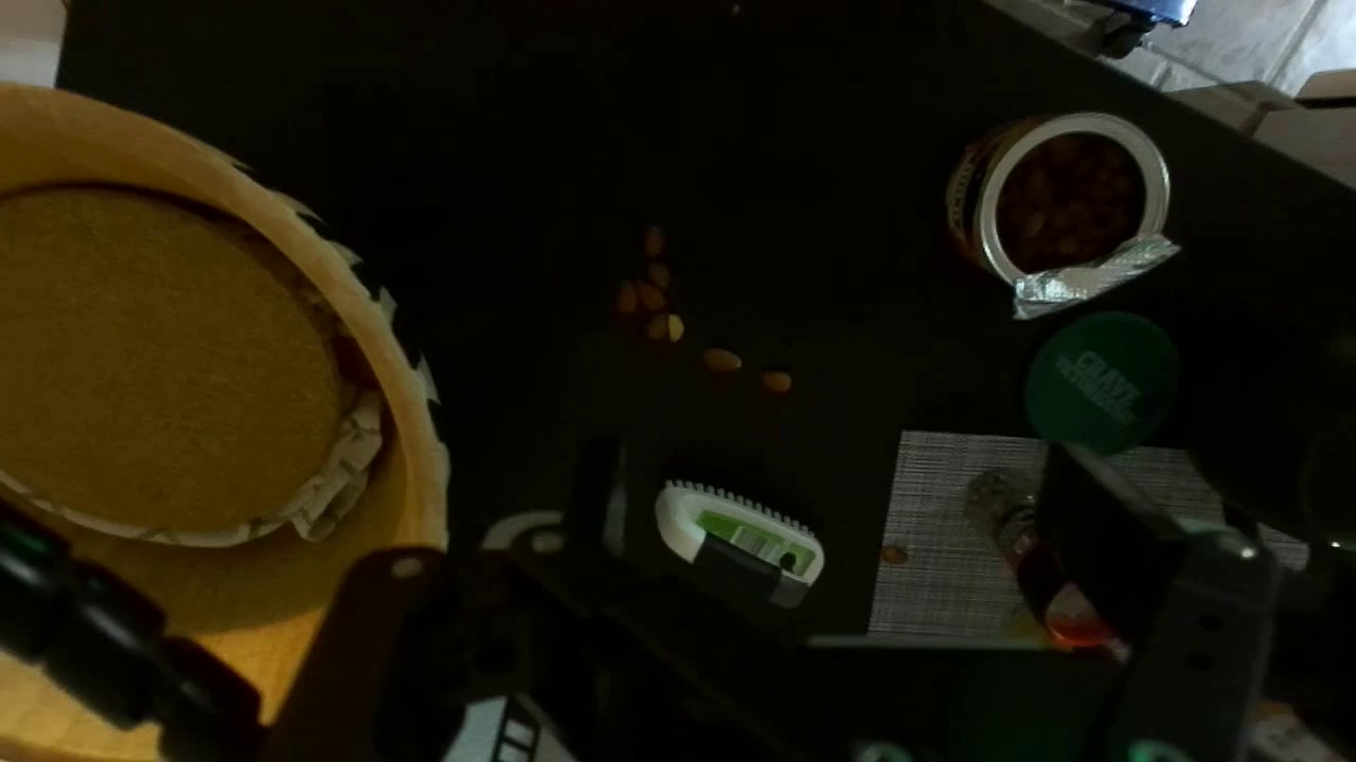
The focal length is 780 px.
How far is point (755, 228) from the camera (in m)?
0.430
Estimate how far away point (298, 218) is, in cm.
28.4
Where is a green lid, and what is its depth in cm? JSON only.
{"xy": [1102, 382], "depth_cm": 44.1}
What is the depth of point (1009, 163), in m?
0.355
